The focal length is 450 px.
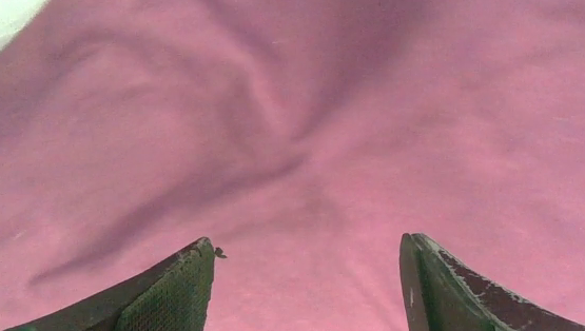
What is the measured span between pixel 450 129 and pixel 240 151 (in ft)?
0.34

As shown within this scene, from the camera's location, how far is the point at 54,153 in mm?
224

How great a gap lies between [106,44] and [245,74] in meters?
0.06

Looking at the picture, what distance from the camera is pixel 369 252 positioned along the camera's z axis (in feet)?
0.77

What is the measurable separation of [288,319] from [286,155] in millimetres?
92

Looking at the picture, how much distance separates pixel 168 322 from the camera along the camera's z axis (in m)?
0.10

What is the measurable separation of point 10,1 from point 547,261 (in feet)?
0.94

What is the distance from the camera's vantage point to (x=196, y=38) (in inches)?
8.22

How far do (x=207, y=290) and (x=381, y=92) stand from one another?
4.88 inches

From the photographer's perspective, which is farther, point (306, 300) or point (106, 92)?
point (306, 300)

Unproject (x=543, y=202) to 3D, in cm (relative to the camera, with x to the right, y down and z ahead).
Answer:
(13.3, 2.0, 22.7)

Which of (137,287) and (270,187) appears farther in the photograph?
(270,187)

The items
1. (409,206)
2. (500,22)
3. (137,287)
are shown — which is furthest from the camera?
(409,206)

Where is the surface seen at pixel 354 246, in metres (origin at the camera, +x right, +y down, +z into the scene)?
(0.033, 0.042, 0.235)

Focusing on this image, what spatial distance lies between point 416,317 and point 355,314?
0.437 ft

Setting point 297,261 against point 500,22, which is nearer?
point 500,22

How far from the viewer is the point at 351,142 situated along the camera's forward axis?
0.22m

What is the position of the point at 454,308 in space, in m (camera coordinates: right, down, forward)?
(0.032, 0.028, 0.086)

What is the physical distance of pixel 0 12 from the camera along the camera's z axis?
0.20 meters

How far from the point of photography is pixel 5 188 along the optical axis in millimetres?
229

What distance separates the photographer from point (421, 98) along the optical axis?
0.21 meters

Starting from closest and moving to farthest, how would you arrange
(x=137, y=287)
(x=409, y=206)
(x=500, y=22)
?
(x=137, y=287) → (x=500, y=22) → (x=409, y=206)

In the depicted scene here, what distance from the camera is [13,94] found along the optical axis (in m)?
0.22
